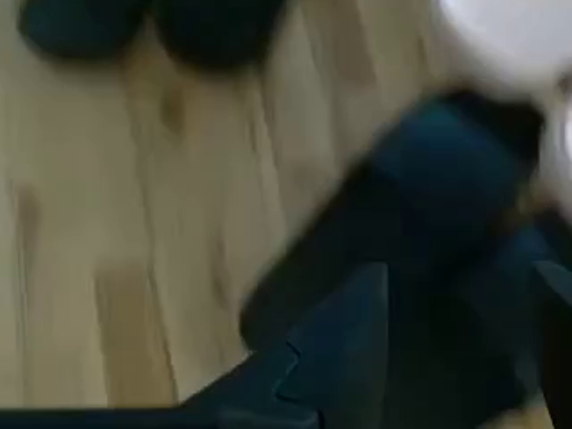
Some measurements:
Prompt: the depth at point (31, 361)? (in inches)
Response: 16

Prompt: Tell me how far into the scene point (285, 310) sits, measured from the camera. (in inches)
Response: 15

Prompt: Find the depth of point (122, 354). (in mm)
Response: 409

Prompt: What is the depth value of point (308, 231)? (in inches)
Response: 16

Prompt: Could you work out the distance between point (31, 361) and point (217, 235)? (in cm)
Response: 14

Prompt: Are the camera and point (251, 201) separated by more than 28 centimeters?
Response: Yes

